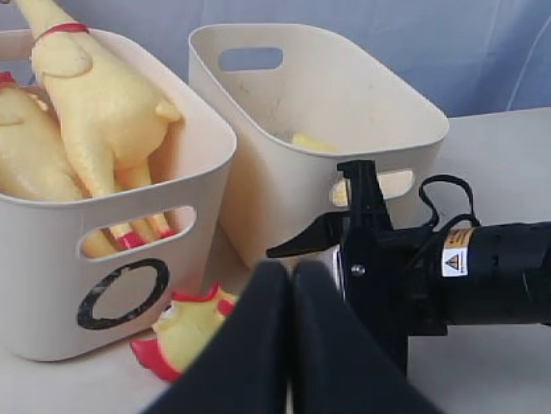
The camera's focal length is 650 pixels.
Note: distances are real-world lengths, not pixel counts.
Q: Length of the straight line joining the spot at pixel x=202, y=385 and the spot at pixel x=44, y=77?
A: 468 millimeters
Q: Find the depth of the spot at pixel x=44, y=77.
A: 498 millimeters
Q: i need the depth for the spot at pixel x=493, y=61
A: 1024 millimeters
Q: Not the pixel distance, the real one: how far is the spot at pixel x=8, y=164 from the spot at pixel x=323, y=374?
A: 439 millimeters
